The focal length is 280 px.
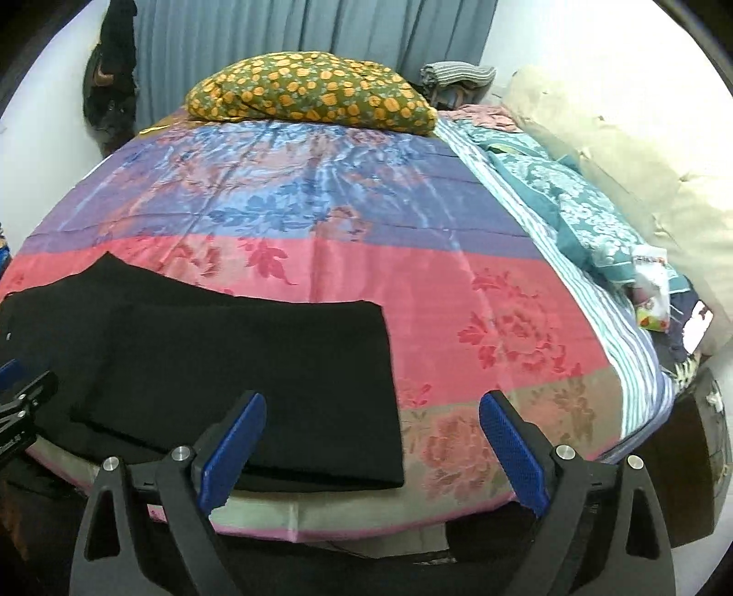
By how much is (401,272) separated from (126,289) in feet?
1.115

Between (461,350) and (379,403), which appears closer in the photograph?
(379,403)

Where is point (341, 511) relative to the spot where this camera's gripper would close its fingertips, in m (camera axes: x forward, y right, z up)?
(0.056, -0.024, -0.112)

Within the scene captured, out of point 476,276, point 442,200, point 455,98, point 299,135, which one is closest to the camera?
point 476,276

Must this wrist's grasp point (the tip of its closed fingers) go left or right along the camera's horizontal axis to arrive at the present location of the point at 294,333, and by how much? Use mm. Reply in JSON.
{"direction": "left", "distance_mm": 71}

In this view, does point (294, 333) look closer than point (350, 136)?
Yes

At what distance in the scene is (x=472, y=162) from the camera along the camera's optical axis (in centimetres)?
73.7

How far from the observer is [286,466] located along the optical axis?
0.611 feet

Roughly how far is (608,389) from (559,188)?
511mm

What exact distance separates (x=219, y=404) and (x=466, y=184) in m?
0.678

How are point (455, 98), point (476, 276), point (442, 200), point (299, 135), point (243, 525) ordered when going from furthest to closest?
point (455, 98)
point (299, 135)
point (442, 200)
point (476, 276)
point (243, 525)

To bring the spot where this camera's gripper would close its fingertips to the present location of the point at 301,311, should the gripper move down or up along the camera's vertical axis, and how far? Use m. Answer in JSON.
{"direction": "up", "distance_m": 0.045}

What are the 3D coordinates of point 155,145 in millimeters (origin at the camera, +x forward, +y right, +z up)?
(541, -637, 516)

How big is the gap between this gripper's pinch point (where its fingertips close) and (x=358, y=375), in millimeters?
116

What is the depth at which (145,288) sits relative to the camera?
0.800 feet

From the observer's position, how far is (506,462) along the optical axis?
0.279 ft

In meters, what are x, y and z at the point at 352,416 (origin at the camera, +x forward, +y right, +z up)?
(0.221, -0.015, -0.078)

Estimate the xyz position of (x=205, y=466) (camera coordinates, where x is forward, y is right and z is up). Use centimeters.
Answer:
(6.3, -4.7, -4.1)

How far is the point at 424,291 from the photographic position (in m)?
0.342

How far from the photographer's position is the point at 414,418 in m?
0.239

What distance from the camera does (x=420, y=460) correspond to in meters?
0.217

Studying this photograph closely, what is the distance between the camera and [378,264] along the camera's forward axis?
35.7 centimetres

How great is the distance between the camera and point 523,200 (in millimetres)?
631

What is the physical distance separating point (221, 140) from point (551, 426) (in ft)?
2.964

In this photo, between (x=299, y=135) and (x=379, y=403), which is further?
(x=299, y=135)

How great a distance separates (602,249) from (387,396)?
1.711ft

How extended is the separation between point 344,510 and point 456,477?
99mm
